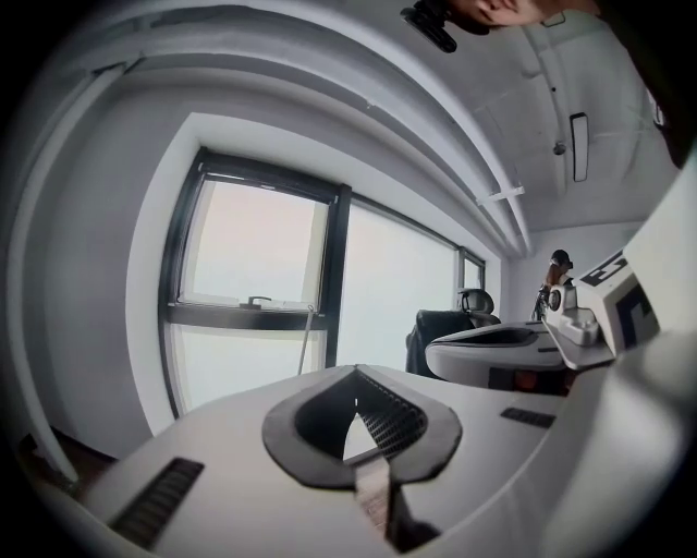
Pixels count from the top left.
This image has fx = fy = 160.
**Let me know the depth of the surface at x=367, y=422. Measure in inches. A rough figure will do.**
around 4 in

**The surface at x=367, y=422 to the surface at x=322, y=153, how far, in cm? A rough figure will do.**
around 100 cm

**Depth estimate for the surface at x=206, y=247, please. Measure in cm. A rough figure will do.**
around 71 cm

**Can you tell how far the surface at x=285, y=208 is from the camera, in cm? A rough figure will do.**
around 92 cm

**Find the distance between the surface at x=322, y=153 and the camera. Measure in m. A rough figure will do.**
around 0.72 m

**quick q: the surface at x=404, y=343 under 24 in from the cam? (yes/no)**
no

